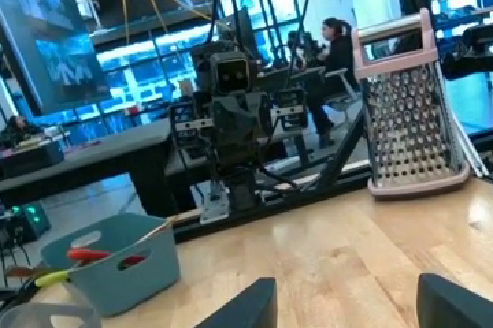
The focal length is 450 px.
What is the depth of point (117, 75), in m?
4.057
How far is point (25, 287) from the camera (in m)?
0.675
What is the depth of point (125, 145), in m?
1.094
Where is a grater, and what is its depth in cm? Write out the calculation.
Location: (425, 159)
Edge pixels: (379, 24), (430, 192)
Size in pixels = √((430 − 379)² + (192 − 24)²) = 176 px
Physical size ≈ 25.4 cm
Depth = focal length × physical size / size in pixels = 450 × 25.4 / 176 = 64.9 cm
